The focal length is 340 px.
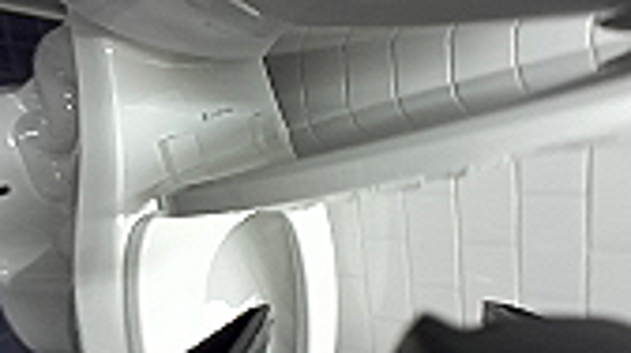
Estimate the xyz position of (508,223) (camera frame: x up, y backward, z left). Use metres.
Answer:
(-0.058, -0.511, -0.302)

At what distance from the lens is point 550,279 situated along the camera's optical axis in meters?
0.499

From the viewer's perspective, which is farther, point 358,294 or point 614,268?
point 358,294

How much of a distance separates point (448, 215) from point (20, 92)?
641 millimetres

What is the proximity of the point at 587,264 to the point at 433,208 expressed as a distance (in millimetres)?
220

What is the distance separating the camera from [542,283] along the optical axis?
0.504 meters

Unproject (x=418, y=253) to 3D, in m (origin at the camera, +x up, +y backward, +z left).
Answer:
(-0.116, -0.576, -0.185)

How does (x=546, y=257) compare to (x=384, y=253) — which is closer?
(x=546, y=257)

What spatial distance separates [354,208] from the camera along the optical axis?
615 mm

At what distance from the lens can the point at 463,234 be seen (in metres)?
0.541

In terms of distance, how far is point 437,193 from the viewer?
21.59 inches

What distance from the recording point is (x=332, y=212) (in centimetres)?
63.5

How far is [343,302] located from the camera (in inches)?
25.73

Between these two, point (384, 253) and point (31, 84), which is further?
point (384, 253)

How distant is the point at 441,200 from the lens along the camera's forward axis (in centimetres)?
54.7

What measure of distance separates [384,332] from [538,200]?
1.128ft

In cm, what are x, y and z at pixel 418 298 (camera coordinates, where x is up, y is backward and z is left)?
(-19.7, -58.7, -18.8)

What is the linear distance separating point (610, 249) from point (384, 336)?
37.2 centimetres

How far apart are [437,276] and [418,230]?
0.082m

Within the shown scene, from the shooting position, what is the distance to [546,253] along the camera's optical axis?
0.497m

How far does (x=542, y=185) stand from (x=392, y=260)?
0.258 m
